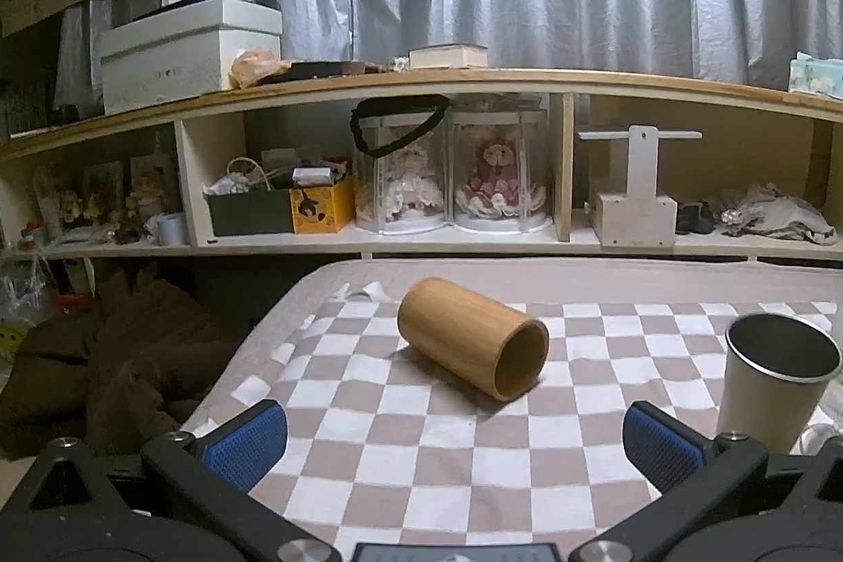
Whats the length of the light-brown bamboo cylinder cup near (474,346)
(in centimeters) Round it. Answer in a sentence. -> The real-world length of the light-brown bamboo cylinder cup near (474,346) comes to approximately 14 cm.
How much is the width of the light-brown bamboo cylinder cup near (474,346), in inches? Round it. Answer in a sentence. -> For the light-brown bamboo cylinder cup near (474,346), the width is 3 in.
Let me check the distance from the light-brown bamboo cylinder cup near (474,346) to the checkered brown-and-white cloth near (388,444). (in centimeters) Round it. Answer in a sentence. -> Measured point to point, the light-brown bamboo cylinder cup near (474,346) and the checkered brown-and-white cloth near (388,444) are 10 cm apart.
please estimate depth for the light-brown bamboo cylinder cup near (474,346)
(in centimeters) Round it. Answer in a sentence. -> The light-brown bamboo cylinder cup near (474,346) has a depth from the camera of 40 cm.
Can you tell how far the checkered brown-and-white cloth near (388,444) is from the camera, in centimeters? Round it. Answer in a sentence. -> The camera is separated from the checkered brown-and-white cloth near (388,444) by 37 cm.
